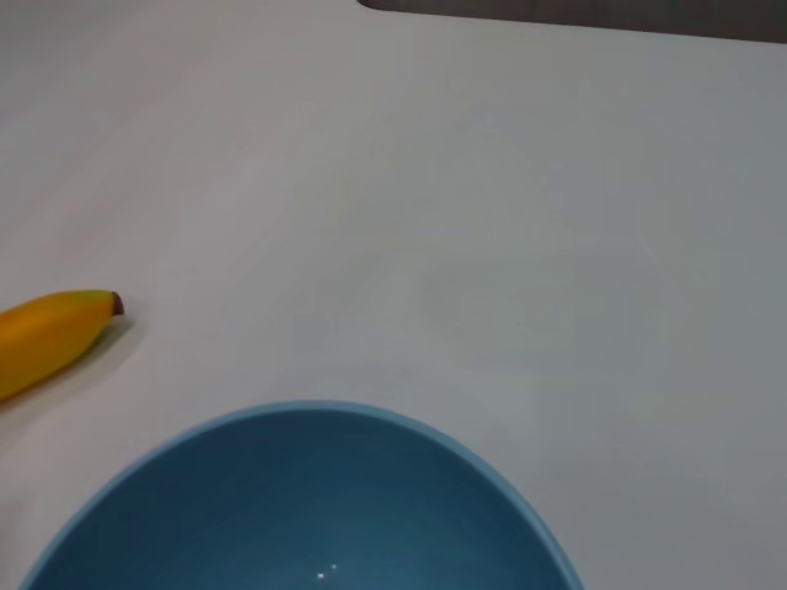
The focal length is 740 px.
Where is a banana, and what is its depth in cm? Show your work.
Pixel: (48, 336)
Opposite edges: (33, 299), (68, 366)
Span in the image = sqrt((68 - 33)^2 + (366 - 299)^2) = 76 px
Actual span: about 3.5 cm
Distance = focal length * actual span / span in the image = 740 * 3.5 / 76 = 34.1 cm
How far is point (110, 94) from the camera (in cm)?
54.6
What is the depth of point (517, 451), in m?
0.283
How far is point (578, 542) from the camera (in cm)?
25.5
